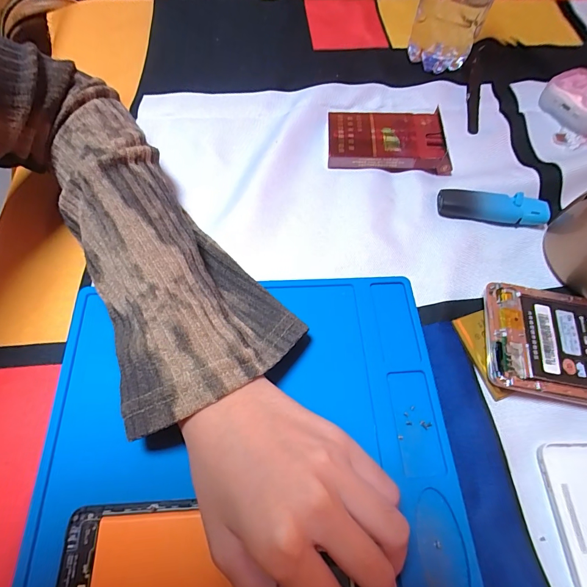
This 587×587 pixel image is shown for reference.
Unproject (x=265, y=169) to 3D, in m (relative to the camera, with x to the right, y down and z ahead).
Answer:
(-0.023, -0.103, 0.290)

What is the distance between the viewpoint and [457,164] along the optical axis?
12.19 inches

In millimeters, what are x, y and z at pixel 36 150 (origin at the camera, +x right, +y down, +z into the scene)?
(-168, -94, 229)

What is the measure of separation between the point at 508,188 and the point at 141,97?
1.103ft

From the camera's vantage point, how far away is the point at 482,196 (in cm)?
27.9

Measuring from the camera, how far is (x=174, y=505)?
0.183 metres

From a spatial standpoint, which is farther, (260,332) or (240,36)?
(240,36)

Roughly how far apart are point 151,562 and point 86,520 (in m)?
0.039

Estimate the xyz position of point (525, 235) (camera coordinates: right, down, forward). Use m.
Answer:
(0.184, -0.046, 0.278)

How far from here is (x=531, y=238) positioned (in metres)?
0.277

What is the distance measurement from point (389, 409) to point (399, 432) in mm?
13

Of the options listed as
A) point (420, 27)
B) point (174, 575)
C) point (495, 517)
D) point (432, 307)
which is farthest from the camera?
point (420, 27)

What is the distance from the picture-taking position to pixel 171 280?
196mm

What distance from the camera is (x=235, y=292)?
0.233 m

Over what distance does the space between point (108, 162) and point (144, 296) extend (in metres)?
0.092

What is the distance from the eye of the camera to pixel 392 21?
436 millimetres

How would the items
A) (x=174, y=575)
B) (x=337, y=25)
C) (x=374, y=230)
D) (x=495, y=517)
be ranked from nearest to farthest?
(x=174, y=575) < (x=495, y=517) < (x=374, y=230) < (x=337, y=25)

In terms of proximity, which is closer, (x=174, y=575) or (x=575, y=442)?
(x=174, y=575)

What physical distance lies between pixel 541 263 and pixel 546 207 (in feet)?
0.150

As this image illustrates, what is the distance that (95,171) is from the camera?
0.213 metres

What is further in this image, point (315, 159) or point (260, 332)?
point (315, 159)

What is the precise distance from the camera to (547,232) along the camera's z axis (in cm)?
27.4

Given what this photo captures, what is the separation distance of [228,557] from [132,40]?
528 mm
